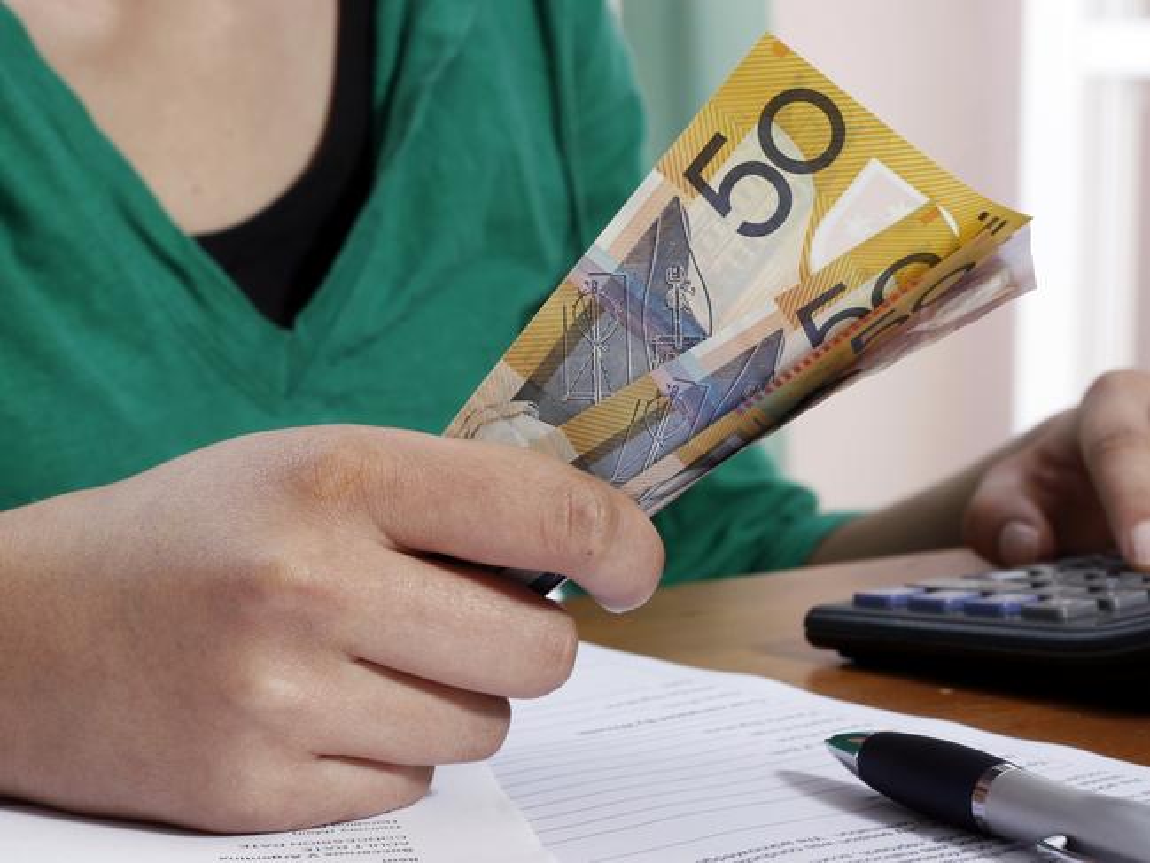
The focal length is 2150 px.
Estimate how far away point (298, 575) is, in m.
0.417
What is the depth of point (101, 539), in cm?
44.2
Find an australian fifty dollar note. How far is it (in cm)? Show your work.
Pixel: (745, 287)
Opposite edges: (463, 436), (936, 165)
Size in the image = sqrt((936 - 463)^2 + (436 - 165)^2) = 545 px
True size: about 10.8 cm
Distance from the camera = focal length * true size / size in the image = 2150 * 10.8 / 545 = 42.6 cm
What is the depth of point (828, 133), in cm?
41.0
